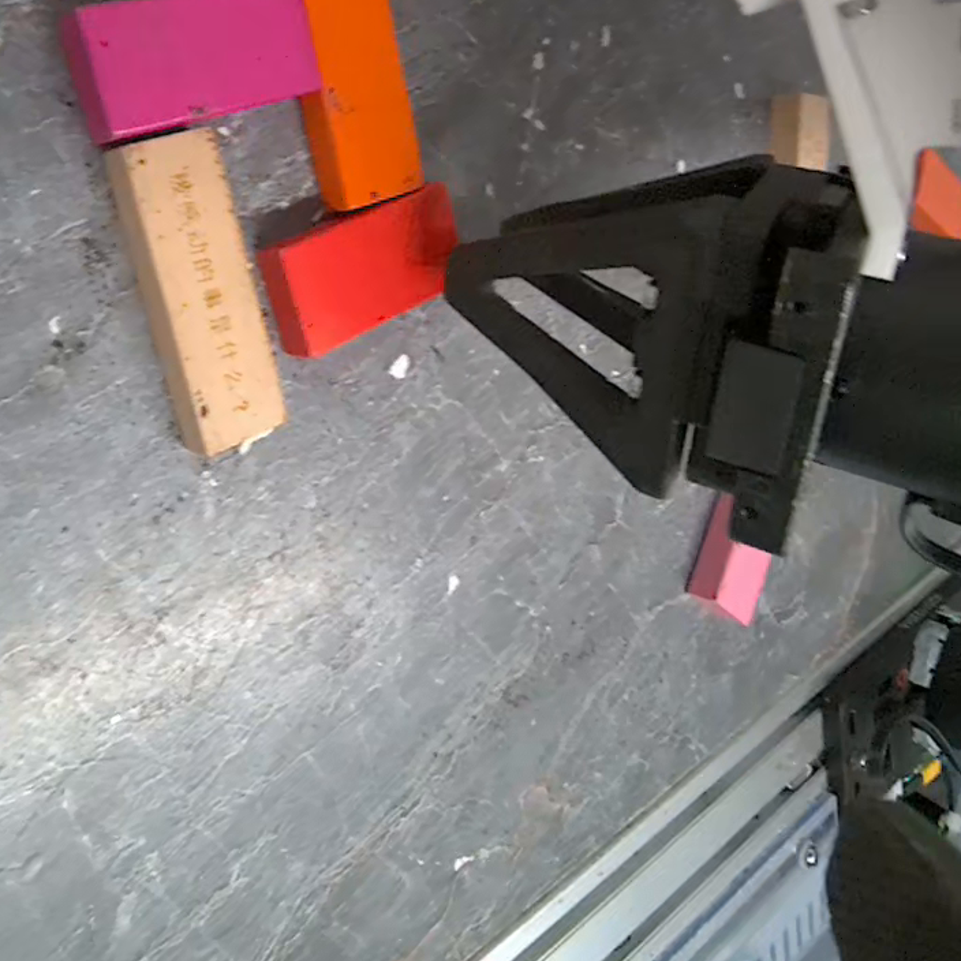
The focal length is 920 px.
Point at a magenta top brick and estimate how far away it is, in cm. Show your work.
Location: (189, 56)
Opposite edges: (74, 81), (308, 25)
Size in the image = √((308 - 74)² + (81 - 25)²) = 241 px
Physical size ≈ 6.3 cm
Distance from the camera = focal length × physical size / size in the image = 920 × 6.3 / 241 = 24.0 cm
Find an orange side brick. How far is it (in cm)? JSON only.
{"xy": [362, 135], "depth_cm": 25.5}
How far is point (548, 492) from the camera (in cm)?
32.9
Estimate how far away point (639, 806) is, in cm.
36.9
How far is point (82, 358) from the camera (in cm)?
22.7
